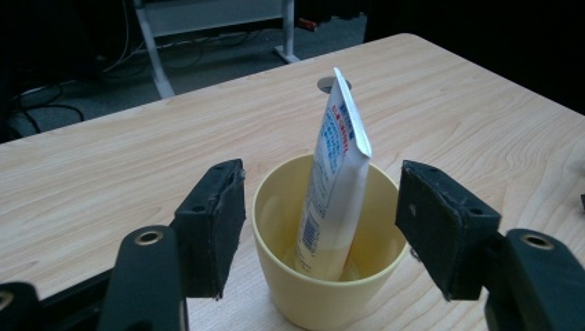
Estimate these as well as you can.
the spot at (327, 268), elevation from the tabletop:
55 mm
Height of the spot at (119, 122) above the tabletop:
0 mm
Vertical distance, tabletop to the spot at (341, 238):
90 mm
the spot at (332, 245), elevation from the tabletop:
82 mm
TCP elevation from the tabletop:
145 mm
